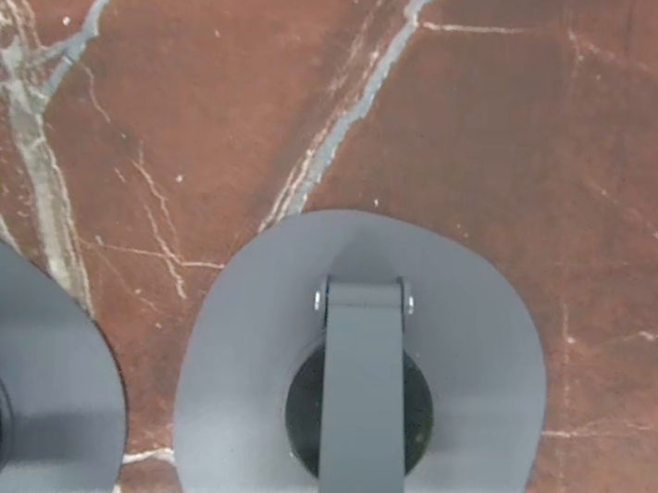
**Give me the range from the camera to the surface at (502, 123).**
14.5 cm

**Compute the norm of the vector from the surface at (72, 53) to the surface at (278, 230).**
6.0 cm

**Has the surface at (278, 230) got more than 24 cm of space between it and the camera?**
no

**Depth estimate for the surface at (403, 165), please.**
14.5 cm

